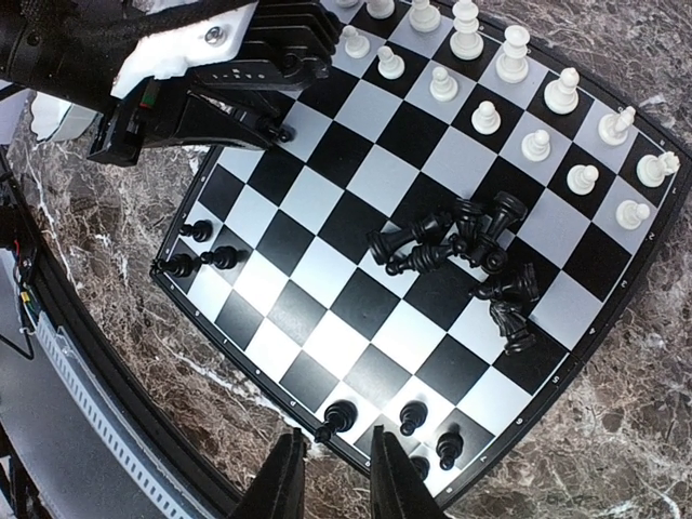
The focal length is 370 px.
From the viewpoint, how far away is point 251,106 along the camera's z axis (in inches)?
8.51

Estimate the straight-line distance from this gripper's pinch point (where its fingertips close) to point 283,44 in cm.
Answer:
12.0

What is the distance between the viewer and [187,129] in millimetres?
157

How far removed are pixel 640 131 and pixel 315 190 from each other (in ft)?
0.65

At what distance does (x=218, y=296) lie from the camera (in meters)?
0.25

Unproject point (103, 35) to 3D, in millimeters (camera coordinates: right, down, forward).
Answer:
(-98, -95, 115)

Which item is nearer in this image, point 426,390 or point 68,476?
point 426,390

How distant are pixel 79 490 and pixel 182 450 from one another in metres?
0.29

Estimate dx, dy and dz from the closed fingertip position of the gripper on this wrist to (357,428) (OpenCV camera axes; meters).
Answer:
(0.013, 0.053, 0.121)

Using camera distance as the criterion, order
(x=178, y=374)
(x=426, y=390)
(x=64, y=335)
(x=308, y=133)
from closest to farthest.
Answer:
(x=426, y=390) < (x=308, y=133) < (x=178, y=374) < (x=64, y=335)

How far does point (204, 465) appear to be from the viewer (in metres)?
0.28

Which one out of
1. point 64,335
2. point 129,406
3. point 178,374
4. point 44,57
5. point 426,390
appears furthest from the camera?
point 64,335

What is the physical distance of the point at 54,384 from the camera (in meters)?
0.37

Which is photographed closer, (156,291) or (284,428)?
(284,428)

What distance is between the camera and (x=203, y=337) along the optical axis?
0.906 ft

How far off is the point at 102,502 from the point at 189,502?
0.657 ft

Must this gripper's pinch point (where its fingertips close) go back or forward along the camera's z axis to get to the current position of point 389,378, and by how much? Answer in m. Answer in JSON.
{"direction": "forward", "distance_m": 0.113}

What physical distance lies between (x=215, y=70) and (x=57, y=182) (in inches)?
15.63

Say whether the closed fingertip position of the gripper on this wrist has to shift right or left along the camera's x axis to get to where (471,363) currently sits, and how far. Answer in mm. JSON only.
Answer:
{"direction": "right", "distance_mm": 75}

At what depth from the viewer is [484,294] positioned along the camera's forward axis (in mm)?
180

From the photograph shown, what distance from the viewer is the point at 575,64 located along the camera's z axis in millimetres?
163

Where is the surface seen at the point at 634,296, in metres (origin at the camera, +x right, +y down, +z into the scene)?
(0.176, 0.022, 0.169)

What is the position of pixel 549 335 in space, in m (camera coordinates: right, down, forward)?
(0.116, 0.041, 0.175)

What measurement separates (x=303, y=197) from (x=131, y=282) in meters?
0.20

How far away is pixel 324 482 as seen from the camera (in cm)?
24.1

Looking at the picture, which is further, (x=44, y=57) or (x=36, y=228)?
(x=36, y=228)

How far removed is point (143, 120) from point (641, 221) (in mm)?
247
